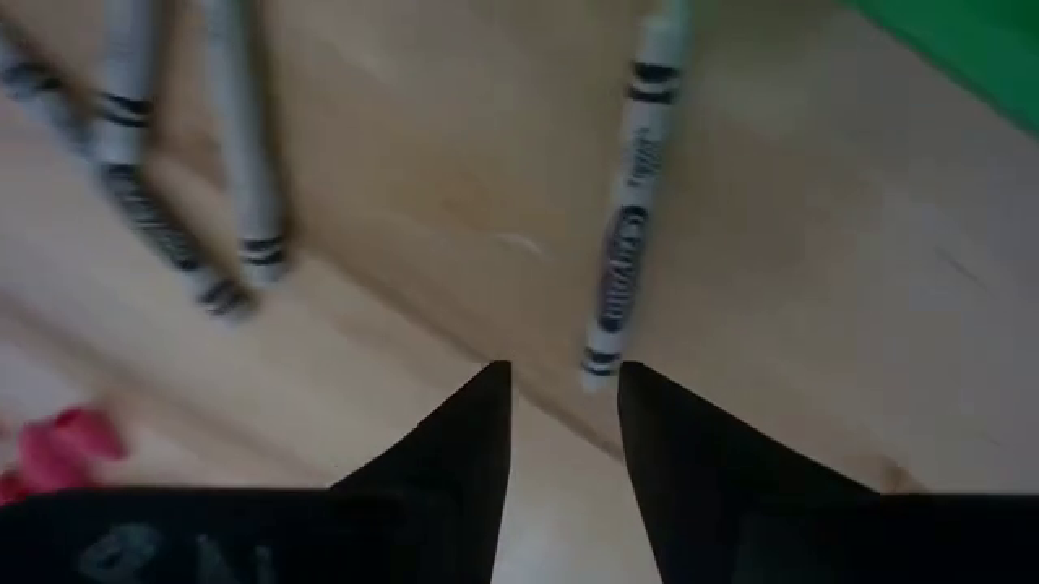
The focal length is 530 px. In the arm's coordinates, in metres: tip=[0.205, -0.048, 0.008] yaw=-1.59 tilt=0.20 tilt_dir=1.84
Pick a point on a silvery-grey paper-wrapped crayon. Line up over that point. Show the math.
Silvery-grey paper-wrapped crayon: pixel (30, 81)
Where the gripper would land: (580, 344)
Gap right in the picture ≈ -0.123 m
Gap up in the picture ≈ 0.061 m
Picture right, in the arm's axes = (cos(yaw), sin(yaw)) = (cos(-1.59), sin(-1.59)) = (-0.019, -1.000)
Picture up, in the arm's axes = (-sin(yaw), cos(yaw)) = (1.000, -0.019)
Move = gap right × picture right + gap up × picture up = -0.123 × (-0.019, -1.000) + 0.061 × (1.000, -0.019) = (0.063, 0.122) m
Target = tip + move = (0.205, -0.048) + (0.063, 0.122) = (0.268, 0.074) m
Distance to move = √(0.063² + 0.122²) = 0.137 m
Already lined up (within 0.02 m)? 0.137 ≥ 0.02, so no
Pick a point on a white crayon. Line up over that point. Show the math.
White crayon: pixel (120, 124)
Where the gripper would land: (580, 344)
Gap right in the picture ≈ -0.104 m
Gap up in the picture ≈ 0.051 m
Picture right, in the arm's axes = (cos(yaw), sin(yaw)) = (cos(-1.59), sin(-1.59)) = (-0.019, -1.000)
Picture up, in the arm's axes = (-sin(yaw), cos(yaw)) = (1.000, -0.019)
Move = gap right × picture right + gap up × picture up = -0.104 × (-0.019, -1.000) + 0.051 × (1.000, -0.019) = (0.053, 0.103) m
Target = tip + move = (0.205, -0.048) + (0.053, 0.103) = (0.258, 0.055) m
Distance to move = √(0.053² + 0.103²) = 0.116 m
Already lined up (within 0.02 m)? 0.116 ≥ 0.02, so no
